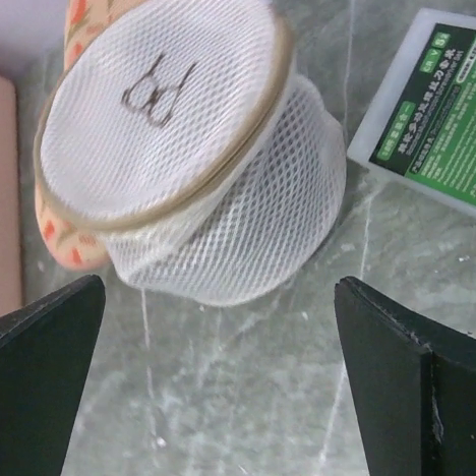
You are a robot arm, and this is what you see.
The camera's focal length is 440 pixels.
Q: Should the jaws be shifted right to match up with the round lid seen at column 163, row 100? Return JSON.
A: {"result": false}
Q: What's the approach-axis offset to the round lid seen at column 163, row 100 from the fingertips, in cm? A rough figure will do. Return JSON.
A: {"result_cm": 12}
